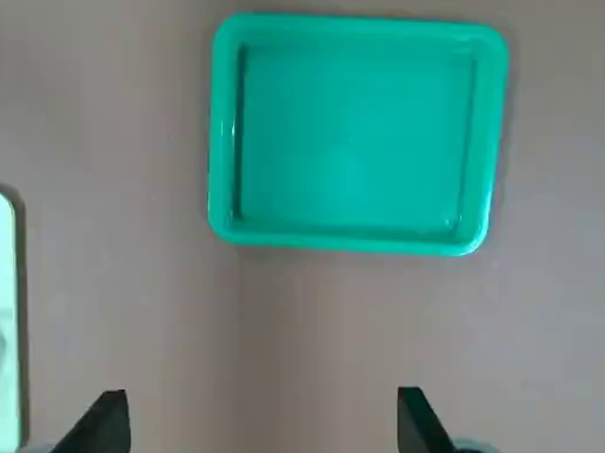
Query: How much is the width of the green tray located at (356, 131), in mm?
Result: About 338 millimeters, judging by the image.
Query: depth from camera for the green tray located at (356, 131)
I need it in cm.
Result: Its depth is about 55.1 centimeters.
